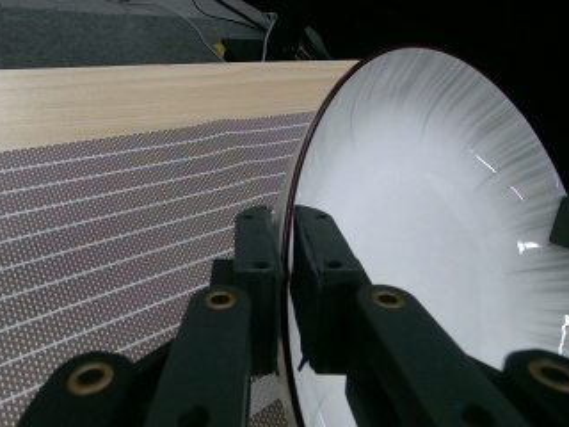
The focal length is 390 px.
Taking 10 cm as the threshold, is the point at [43, 109] beyond it from the camera?
yes

Taking 30 cm as the threshold, is the point at [148, 164] beyond it from the camera?
no

Taking 10 cm as the threshold, is the point at [511, 141] beyond it from the camera?
yes

Taking 93 cm as the threshold, is the point at [109, 45] beyond it from the camera?
yes

Taking 32 cm as the threshold, is the point at [486, 308] beyond it from the camera?
no

Taking 12 cm as the threshold, is the point at [324, 301] beyond it from the camera?
no

Measure the point at [324, 301] to the point at [43, 109], straight line. I need it in centimeters.
21.2 cm

